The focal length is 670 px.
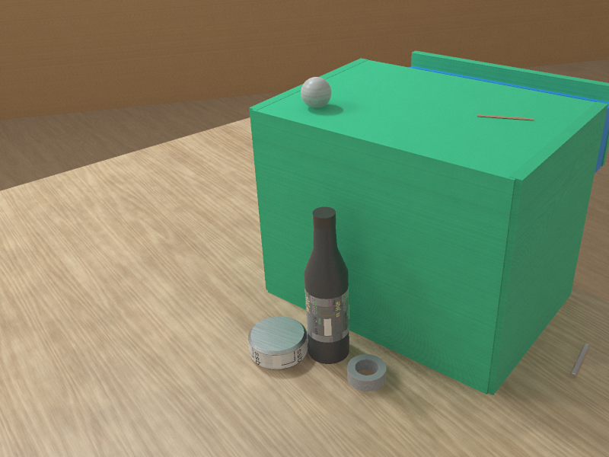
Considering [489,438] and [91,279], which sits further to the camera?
[91,279]

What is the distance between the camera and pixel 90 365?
97.3cm

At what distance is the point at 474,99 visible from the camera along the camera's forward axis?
0.94 metres

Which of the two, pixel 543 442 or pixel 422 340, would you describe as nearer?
pixel 543 442

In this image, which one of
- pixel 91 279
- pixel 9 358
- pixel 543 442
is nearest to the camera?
pixel 543 442

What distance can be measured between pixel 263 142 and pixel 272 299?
273 millimetres

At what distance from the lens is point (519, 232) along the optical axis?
76.8 cm

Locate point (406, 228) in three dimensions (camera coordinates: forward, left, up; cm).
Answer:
(85.4, -13.0, 0.0)

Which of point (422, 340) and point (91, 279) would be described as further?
point (91, 279)

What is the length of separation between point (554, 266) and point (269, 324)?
413mm

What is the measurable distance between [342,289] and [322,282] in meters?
0.03

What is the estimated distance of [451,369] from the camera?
0.91 m

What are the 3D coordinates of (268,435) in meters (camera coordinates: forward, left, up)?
(0.845, 0.046, -0.261)

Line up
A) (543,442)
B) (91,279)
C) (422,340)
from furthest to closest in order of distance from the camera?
(91,279) > (422,340) > (543,442)

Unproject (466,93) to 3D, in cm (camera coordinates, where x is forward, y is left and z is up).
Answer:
(96.3, -23.3, 19.5)

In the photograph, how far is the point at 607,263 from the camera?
2651mm

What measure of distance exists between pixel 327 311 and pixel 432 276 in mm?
149

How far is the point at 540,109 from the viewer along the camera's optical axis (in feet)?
2.94

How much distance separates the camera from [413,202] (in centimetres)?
82.8

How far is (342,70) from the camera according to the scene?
3.536ft

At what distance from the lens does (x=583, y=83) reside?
1.04 m

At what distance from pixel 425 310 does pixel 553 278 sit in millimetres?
205

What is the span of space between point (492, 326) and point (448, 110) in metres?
0.30
